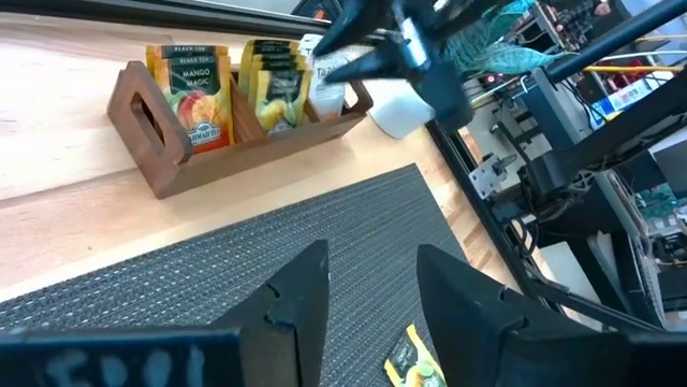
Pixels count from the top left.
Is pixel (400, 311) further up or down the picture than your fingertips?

down

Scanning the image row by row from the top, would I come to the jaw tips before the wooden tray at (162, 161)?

no

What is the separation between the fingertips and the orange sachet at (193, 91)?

8.4in

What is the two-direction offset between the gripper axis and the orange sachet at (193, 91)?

left 4.9in and up 1.6in

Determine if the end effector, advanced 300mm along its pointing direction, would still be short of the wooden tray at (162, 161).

no

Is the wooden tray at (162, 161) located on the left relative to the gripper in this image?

yes

